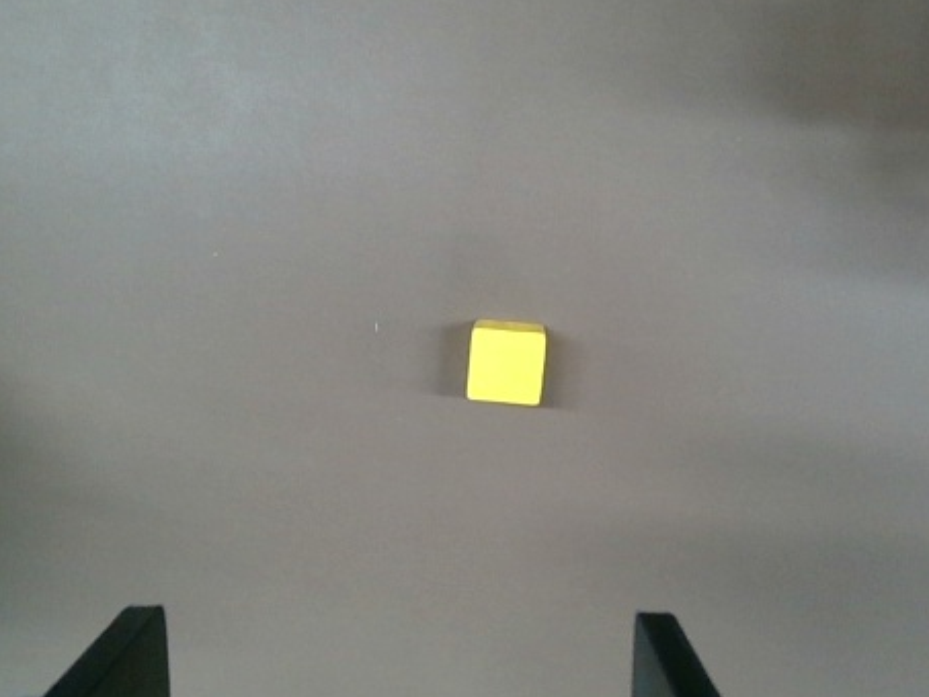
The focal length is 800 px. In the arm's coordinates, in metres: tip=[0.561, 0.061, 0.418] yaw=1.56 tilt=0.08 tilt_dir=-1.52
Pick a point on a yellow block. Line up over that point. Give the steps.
Yellow block: at (507, 351)
Spot straight below the gripper: (485, 364)
Gap right in the image ≈ 0.015 m
Gap up in the image ≈ 0.009 m
Image right, in the arm's axes = (cos(yaw), sin(yaw)) = (cos(1.56), sin(1.56)) = (0.011, 1.000)
Image up, in the arm's axes = (-sin(yaw), cos(yaw)) = (-1.000, 0.011)
Move = gap right × image right + gap up × image up = 0.015 × (0.011, 1.000) + 0.009 × (-1.000, 0.011) = (-0.009, 0.015) m
Target = tip + move = (0.561, 0.061) + (-0.009, 0.015) = (0.552, 0.076) m
Length of the move = √((-0.009)² + 0.015²) = 0.017 m
Lined up to begin with (within 0.02 m)? 0.017 < 0.02, so yes
